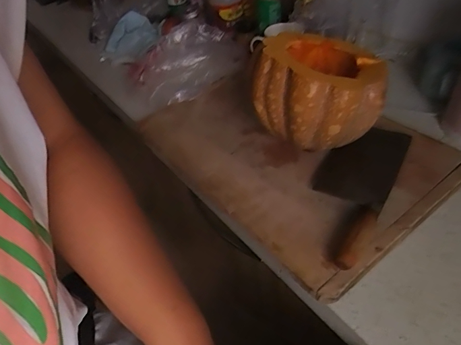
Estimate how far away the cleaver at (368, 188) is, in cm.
55.0
